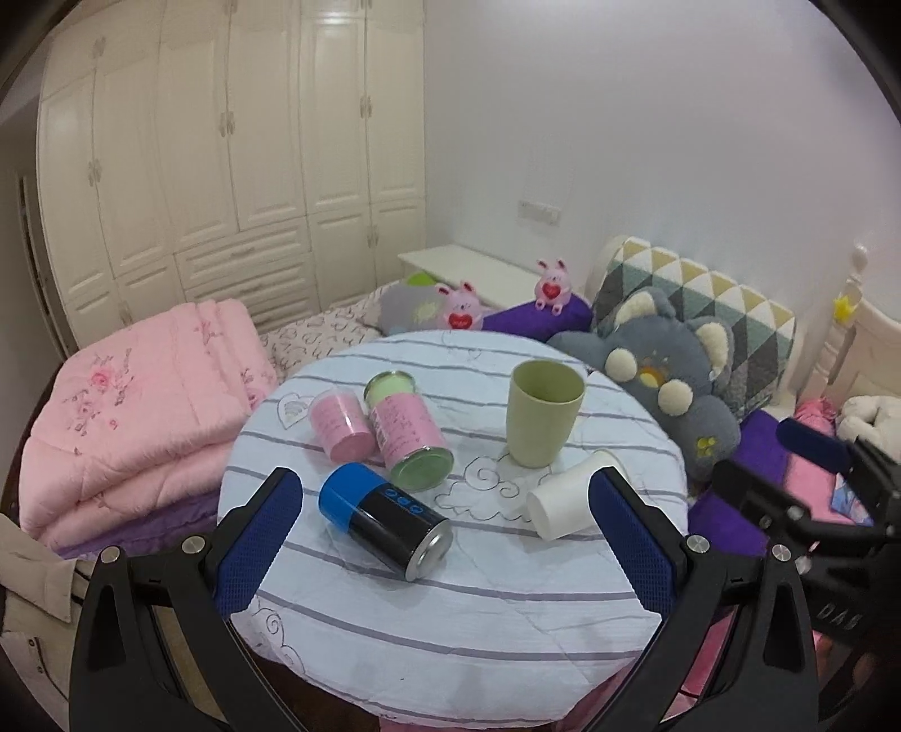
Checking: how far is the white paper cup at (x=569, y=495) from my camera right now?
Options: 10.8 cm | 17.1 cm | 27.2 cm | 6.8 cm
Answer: 27.2 cm
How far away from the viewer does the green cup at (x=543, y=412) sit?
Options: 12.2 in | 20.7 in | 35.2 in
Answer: 12.2 in
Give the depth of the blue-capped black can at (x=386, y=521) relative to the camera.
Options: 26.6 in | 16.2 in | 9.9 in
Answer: 9.9 in
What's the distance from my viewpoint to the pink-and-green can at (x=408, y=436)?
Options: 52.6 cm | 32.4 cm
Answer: 32.4 cm
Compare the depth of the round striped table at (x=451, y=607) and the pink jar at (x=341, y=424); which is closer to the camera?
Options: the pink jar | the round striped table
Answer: the round striped table
